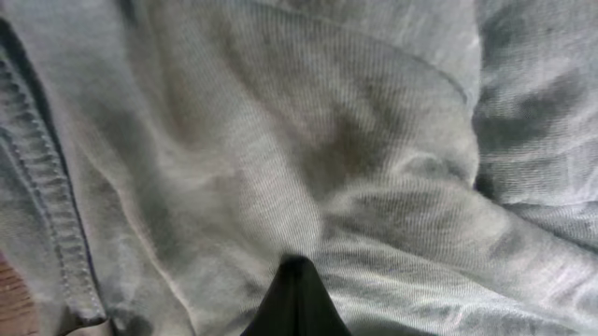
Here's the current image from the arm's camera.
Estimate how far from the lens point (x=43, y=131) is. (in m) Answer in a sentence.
The camera sees point (x=43, y=131) at a depth of 0.071m.
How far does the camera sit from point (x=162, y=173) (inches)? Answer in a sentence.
Point (x=162, y=173) has a depth from the camera of 3.2in.
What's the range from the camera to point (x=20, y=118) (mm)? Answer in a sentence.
From where the picture was taken, point (x=20, y=118) is about 68mm away.
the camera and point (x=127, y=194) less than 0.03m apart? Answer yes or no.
No
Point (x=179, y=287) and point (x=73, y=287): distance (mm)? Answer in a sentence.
Point (x=179, y=287) and point (x=73, y=287) are 30mm apart.
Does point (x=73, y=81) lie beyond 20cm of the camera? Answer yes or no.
No
